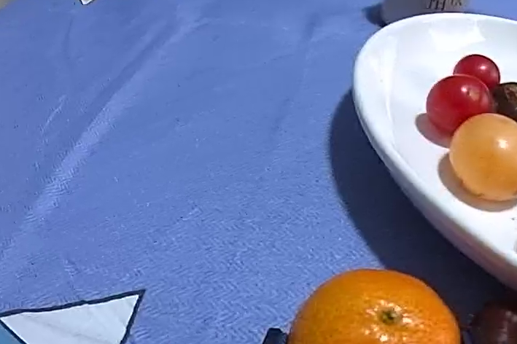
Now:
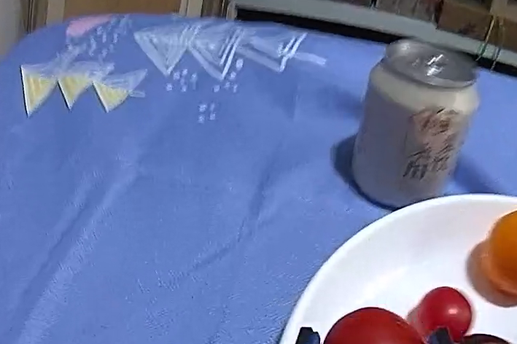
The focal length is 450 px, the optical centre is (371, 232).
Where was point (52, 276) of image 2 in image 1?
[129, 79]
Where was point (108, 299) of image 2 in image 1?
[185, 86]
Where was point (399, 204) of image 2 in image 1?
hidden
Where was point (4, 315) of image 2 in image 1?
[79, 107]
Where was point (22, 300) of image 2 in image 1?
[98, 96]
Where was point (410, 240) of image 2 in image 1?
[443, 34]
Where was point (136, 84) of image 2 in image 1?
out of view
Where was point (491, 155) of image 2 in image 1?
hidden
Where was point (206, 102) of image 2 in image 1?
out of view
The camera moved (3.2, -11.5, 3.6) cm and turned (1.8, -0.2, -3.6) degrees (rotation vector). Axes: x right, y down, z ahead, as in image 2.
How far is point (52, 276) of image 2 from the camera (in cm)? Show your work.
In image 1: (129, 79)
Lens distortion: too large to triangulate
Depth by eye ≈ 19.3 cm
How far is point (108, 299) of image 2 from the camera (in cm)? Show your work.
In image 1: (185, 86)
Lens distortion: too large to triangulate
Depth by eye ≈ 19.4 cm
